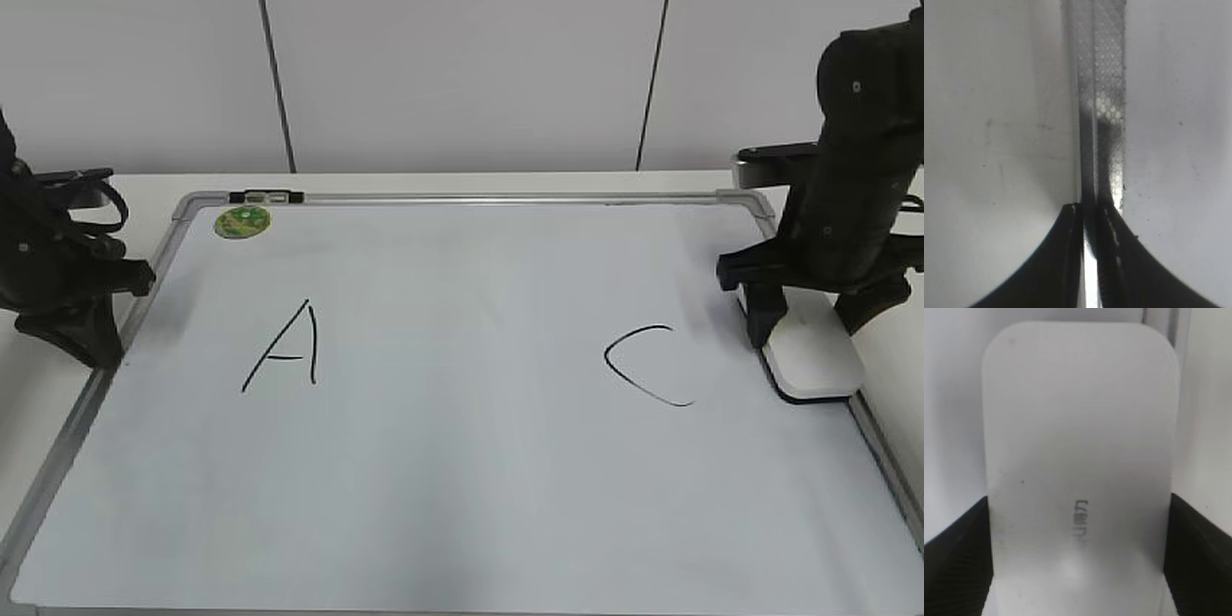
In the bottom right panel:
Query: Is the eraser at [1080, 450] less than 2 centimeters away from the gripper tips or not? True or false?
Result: false
